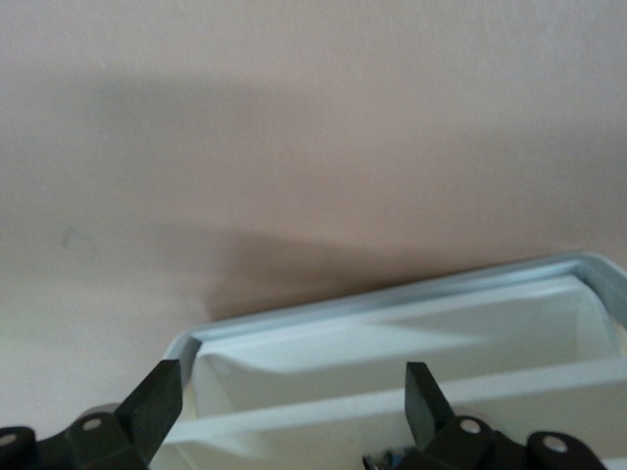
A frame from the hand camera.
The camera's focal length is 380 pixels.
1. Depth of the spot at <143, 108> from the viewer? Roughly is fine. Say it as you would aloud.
Two hundred twenty-one millimetres.
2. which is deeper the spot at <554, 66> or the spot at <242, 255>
The spot at <242, 255>.
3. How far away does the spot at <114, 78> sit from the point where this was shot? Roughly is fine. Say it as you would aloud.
Two hundred fifteen millimetres.
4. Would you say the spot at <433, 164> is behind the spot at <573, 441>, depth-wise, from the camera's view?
Yes.
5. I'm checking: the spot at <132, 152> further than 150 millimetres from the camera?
Yes.
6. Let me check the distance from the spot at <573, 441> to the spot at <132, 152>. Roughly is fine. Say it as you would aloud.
Two hundred fifty millimetres.
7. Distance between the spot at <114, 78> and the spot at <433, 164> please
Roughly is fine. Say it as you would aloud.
One hundred ninety millimetres.
